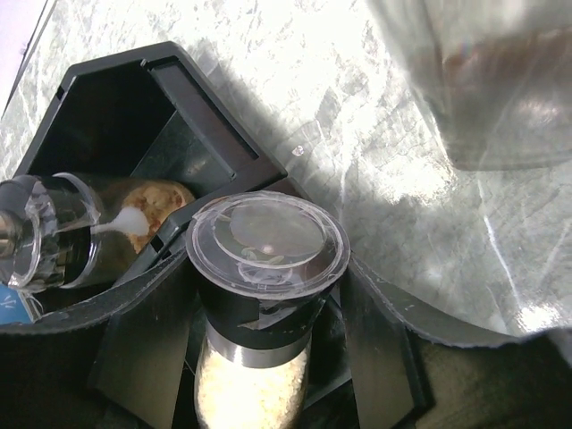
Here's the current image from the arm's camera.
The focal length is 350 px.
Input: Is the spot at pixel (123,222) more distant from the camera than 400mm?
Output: No
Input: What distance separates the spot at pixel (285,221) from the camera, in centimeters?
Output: 13.8cm
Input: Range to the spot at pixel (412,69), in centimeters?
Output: 18.2cm
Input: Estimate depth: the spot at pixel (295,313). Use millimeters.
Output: 122mm
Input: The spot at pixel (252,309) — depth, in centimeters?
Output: 11.8cm
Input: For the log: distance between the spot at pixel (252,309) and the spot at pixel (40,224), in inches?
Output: 4.4in
